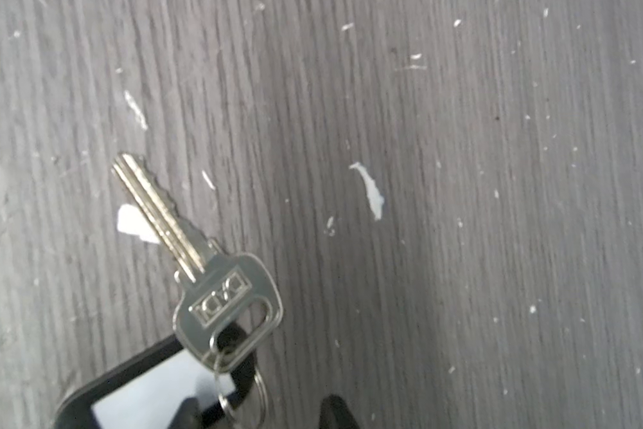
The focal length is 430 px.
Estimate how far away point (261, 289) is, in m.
0.106
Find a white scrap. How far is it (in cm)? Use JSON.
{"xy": [376, 198], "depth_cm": 11.7}
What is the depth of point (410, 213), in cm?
11.9
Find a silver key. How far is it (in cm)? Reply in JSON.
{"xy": [225, 282], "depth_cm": 10.3}
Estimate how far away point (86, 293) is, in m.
0.095
